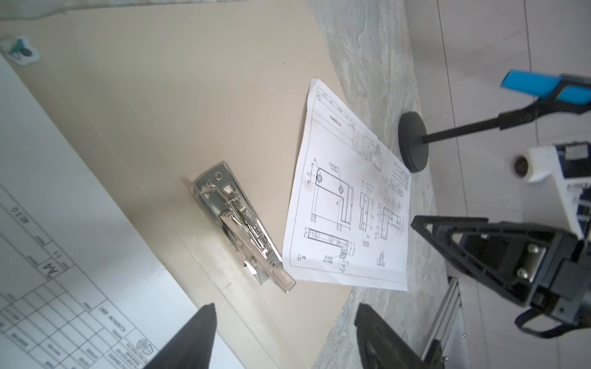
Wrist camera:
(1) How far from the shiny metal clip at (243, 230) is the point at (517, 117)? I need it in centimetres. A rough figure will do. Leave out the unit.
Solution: 43
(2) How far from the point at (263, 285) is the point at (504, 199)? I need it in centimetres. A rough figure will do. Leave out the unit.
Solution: 58
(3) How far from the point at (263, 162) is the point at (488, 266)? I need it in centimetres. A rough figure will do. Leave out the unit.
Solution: 24
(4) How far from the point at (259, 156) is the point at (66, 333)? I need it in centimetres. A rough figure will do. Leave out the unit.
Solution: 16
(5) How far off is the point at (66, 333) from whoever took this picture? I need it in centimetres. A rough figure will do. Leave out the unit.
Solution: 10
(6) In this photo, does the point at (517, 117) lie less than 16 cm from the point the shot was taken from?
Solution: nope
